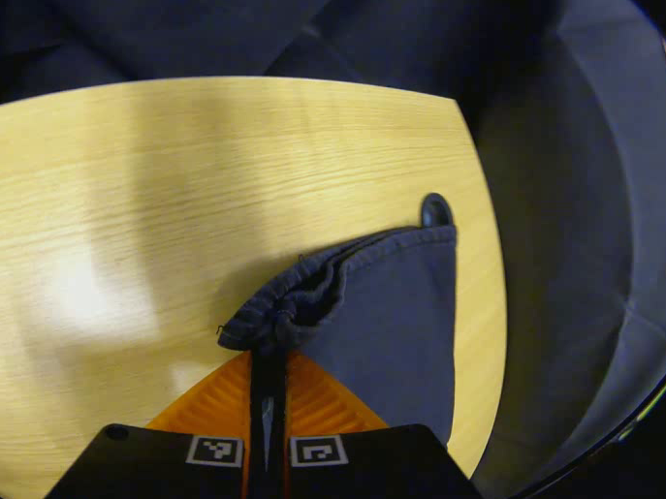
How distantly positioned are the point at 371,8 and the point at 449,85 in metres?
0.17

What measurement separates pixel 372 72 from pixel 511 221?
0.31 meters

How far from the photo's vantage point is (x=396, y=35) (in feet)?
1.07

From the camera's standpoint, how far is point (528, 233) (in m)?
0.31

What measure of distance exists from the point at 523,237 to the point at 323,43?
0.43 m

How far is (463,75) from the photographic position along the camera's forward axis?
299 millimetres

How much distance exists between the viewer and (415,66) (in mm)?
345

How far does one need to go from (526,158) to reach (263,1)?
1.345ft

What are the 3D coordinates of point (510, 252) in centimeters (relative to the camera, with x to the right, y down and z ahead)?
(22.4, 0.8, 34.5)

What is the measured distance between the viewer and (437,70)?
32.5 centimetres

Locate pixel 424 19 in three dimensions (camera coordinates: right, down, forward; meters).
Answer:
(0.139, -0.326, 0.283)

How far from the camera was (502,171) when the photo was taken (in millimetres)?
316

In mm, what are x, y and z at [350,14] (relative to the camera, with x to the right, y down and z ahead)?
(48, -382, 327)

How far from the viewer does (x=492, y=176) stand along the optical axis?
330 mm

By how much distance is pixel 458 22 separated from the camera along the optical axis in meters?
0.26

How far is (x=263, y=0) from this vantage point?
0.950ft

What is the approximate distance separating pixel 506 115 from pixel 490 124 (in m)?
0.03
